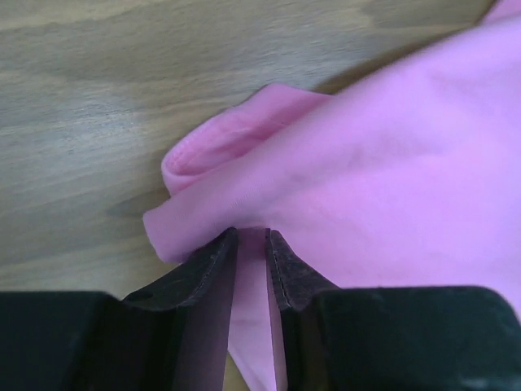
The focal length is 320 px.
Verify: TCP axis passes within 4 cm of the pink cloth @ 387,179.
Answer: no
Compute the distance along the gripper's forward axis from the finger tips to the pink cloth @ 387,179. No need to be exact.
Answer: 3 cm
